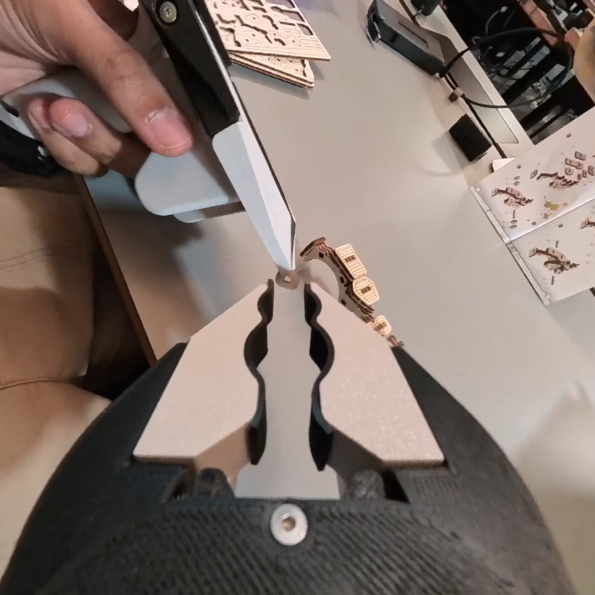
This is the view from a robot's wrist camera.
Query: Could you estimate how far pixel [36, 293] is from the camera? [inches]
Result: 8.6
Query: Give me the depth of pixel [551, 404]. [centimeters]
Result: 30.5
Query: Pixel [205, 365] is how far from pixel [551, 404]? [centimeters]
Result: 36.4
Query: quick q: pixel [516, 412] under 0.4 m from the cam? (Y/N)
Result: Y
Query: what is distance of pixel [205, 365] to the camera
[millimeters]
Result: 85
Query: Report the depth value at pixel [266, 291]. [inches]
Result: 4.8
